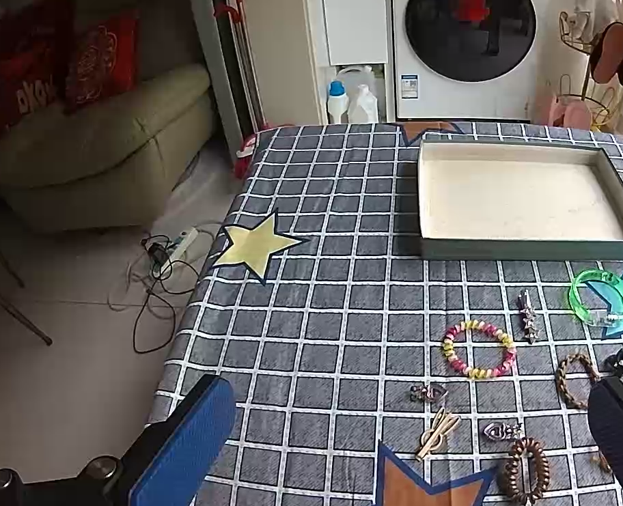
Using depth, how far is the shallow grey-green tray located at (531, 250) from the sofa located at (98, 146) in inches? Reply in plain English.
I'd say 47.8in.

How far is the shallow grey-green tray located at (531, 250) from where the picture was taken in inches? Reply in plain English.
Close to 17.0in.

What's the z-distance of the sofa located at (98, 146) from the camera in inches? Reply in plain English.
About 45.5in.

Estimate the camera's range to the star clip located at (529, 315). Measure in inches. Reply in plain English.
The depth is 15.2in.

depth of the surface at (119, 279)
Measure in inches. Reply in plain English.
Maybe 55.0in.

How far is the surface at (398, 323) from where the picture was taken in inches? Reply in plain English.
16.7in.

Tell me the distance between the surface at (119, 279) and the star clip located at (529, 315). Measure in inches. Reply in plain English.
Just about 53.6in.

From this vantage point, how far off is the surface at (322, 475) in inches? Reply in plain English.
13.1in or so.

